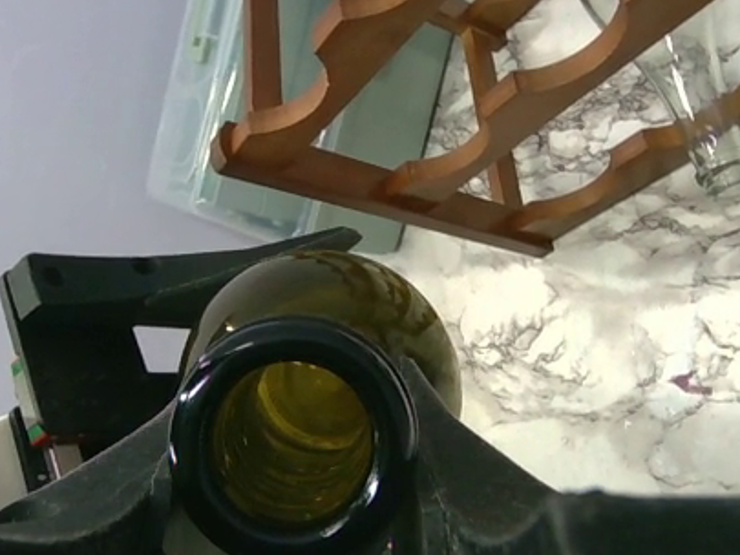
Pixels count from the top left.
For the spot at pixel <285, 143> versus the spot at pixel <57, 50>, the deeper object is the spot at pixel <57, 50>.
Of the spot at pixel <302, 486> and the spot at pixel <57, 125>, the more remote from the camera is the spot at pixel <57, 125>.
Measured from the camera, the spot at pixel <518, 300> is 569 millimeters away.
